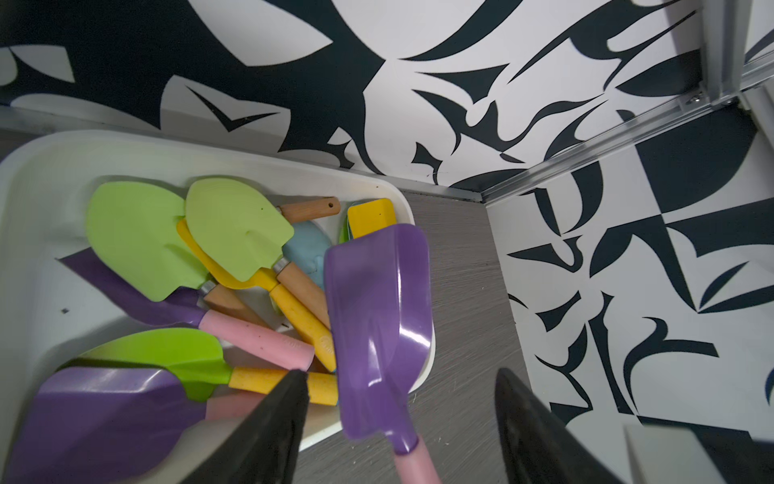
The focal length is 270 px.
required lateral move for the purple blade at (106,422) = left
end effector approach offset of the purple blade at (106,422) (millimeters) = 54
the pink handle at (286,351) lateral displacement from the jaws (millimeters) = 98 to the left
remaining gripper advance to the white plastic storage box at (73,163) (millimeters) = 134
sideways offset of the white plastic storage box from fingertips (millimeters) = 233 to the left
